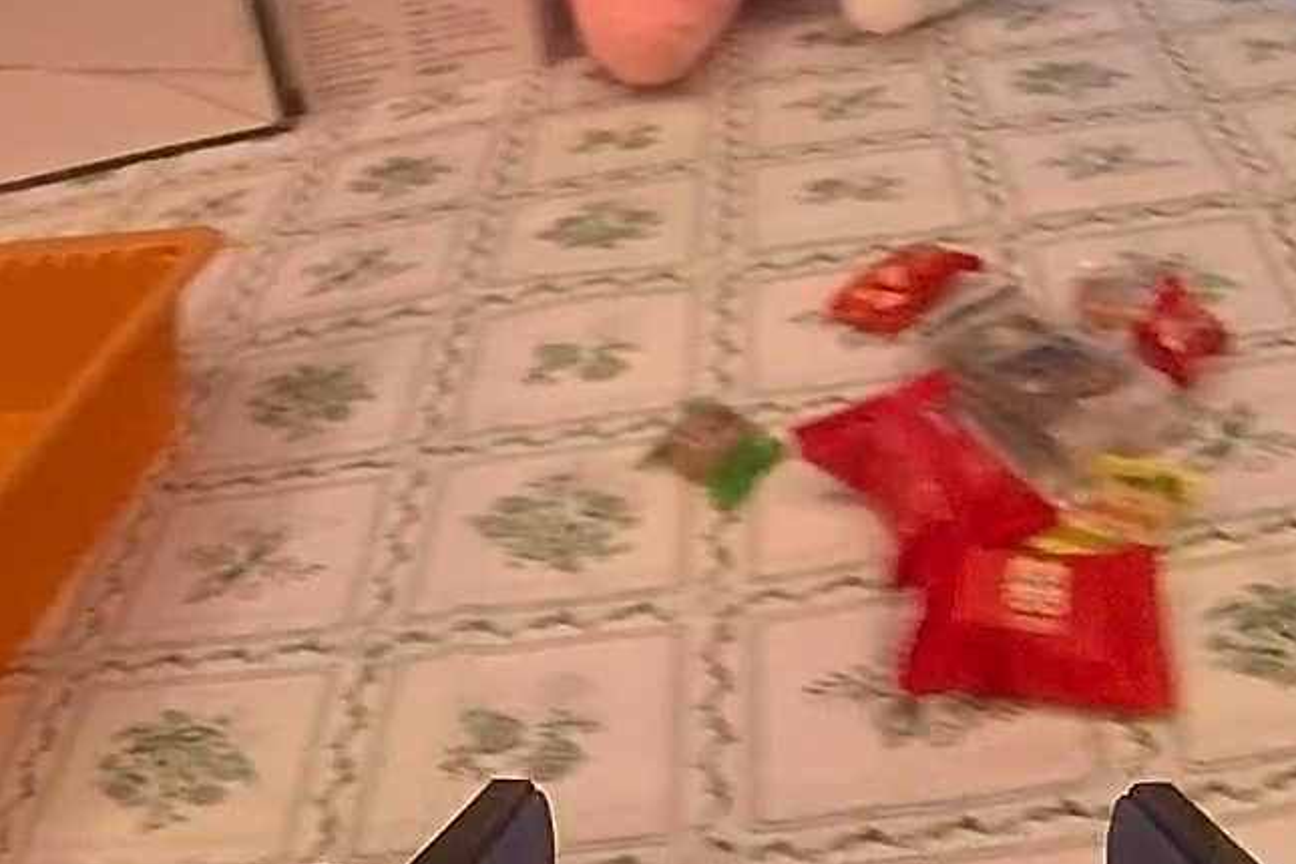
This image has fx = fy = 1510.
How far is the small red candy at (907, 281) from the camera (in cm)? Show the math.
Real size ≈ 4.4 cm
Edges: (852, 328), (948, 248)
Size in the image = sqrt((948 - 852)^2 + (328 - 248)^2) = 125 px
Depth = focal length * real size / size in the image = 1510 * 4.4 / 125 = 53.2 cm
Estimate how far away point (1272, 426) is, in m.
0.434
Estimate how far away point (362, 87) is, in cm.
73.5
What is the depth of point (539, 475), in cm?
46.0
